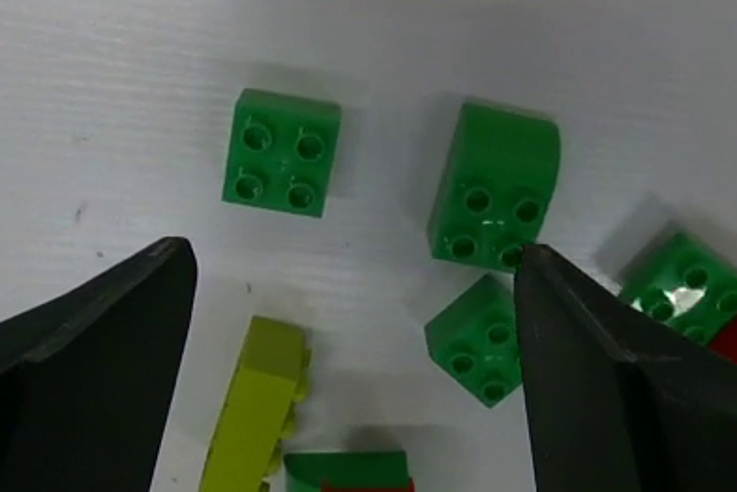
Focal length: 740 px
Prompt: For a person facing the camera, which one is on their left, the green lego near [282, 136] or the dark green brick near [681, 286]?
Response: the dark green brick

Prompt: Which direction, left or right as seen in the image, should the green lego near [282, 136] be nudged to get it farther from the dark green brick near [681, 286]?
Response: left

